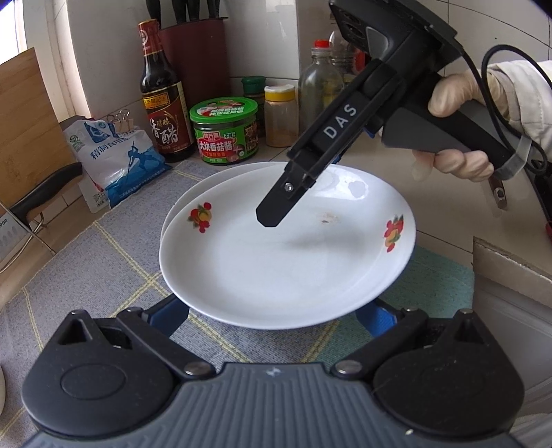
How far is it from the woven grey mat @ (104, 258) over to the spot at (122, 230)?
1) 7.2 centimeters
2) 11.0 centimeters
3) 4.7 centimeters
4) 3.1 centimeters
3) 4.7 centimeters
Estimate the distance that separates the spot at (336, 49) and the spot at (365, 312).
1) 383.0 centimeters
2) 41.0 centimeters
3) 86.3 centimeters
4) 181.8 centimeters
2) 41.0 centimeters
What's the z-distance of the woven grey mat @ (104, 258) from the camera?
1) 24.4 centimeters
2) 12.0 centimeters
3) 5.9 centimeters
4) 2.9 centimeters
1) 24.4 centimeters
